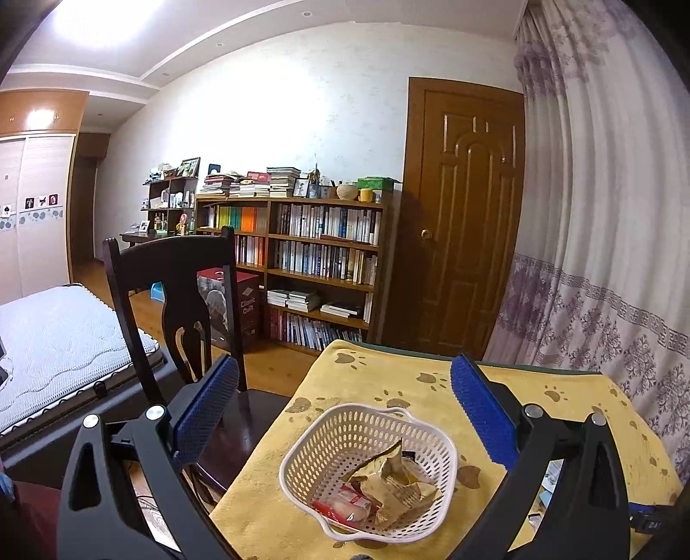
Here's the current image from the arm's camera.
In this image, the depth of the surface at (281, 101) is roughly 70.5in.
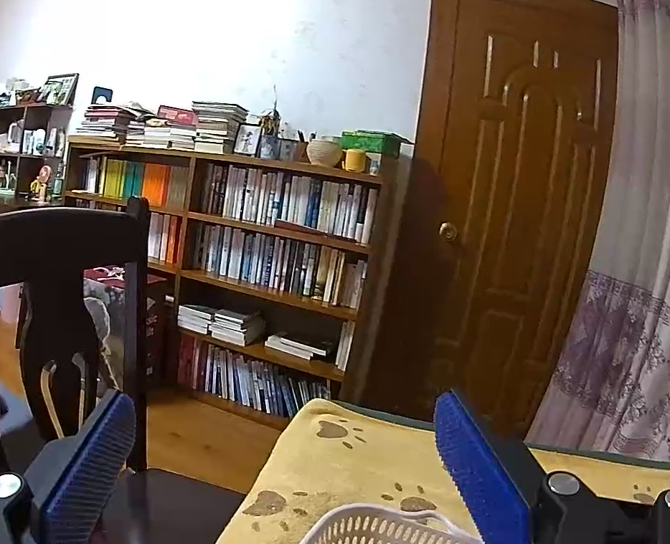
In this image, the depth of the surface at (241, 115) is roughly 67.1in.
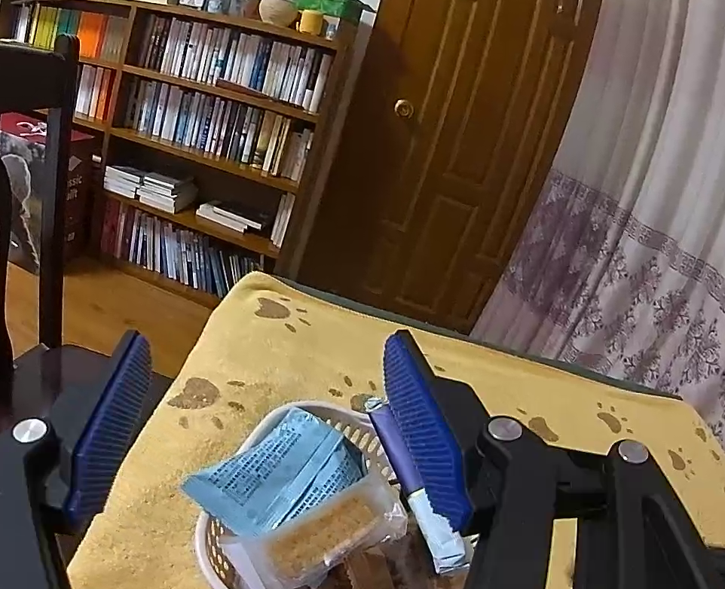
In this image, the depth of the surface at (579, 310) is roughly 54.3in.
